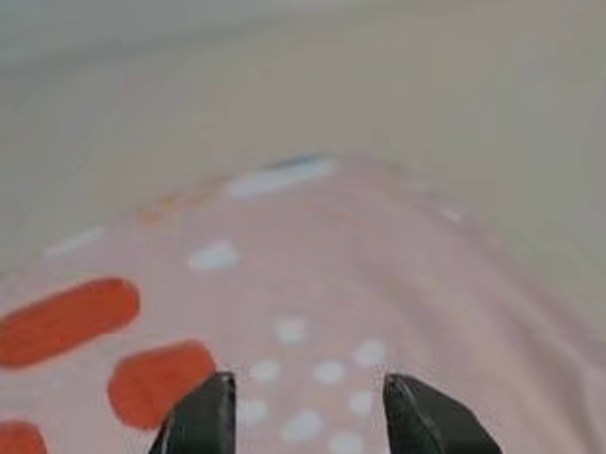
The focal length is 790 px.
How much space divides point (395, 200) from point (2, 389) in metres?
0.211

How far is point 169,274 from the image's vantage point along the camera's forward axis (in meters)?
0.367

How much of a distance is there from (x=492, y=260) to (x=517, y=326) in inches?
2.13

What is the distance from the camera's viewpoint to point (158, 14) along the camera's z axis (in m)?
0.830

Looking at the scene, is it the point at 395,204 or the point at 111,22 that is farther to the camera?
the point at 111,22

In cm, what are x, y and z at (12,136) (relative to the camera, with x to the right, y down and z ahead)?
(-29.0, -9.0, 77.7)

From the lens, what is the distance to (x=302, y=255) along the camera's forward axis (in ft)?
1.210

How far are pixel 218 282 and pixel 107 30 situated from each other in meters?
0.559

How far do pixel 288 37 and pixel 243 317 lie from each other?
53.2cm

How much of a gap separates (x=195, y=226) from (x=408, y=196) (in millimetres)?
112

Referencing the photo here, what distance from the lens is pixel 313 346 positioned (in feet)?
1.058

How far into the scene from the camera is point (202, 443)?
0.286 ft

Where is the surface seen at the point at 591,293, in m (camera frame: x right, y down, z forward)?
(0.184, 0.044, 0.516)

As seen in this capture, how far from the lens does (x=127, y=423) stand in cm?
30.3

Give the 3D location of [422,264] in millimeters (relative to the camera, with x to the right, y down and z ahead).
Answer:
(53, 17, 358)

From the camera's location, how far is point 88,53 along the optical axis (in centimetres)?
85.2

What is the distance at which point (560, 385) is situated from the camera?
297mm

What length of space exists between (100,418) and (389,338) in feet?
0.398

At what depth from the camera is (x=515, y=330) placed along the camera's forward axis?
0.322 meters
